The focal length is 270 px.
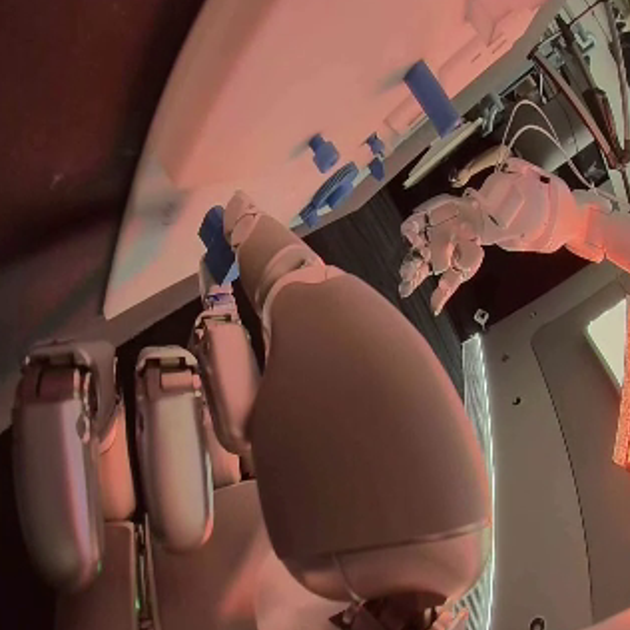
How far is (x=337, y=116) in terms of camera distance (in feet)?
0.405

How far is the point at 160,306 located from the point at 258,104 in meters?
0.200

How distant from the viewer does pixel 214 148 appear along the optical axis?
7.5 centimetres

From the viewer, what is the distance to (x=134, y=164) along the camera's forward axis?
3.00 inches

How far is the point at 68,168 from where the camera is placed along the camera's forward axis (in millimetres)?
53

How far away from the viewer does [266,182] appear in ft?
0.528

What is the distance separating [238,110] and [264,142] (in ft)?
0.089

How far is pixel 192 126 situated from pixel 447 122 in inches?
5.07

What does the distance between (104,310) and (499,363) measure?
2.837 meters

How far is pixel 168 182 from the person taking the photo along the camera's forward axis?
0.307 ft

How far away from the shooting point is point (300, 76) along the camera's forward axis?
0.246ft

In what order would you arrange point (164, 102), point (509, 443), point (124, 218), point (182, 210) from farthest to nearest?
point (509, 443)
point (182, 210)
point (124, 218)
point (164, 102)

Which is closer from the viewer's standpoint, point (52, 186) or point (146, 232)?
point (52, 186)

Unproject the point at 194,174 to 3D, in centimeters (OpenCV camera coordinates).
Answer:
(-3.9, -3.8, 7.8)

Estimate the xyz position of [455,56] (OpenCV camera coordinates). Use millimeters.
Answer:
(125, -175, 175)

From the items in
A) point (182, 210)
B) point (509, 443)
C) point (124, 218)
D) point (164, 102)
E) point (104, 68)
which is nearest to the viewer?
point (104, 68)

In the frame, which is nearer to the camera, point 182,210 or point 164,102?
point 164,102

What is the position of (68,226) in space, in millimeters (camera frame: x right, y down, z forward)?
(-87, -27, 68)

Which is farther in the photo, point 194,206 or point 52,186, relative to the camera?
point 194,206

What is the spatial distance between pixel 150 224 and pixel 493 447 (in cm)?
218.7

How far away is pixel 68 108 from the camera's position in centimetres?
4.1

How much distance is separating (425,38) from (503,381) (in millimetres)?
2563

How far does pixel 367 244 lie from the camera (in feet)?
5.204
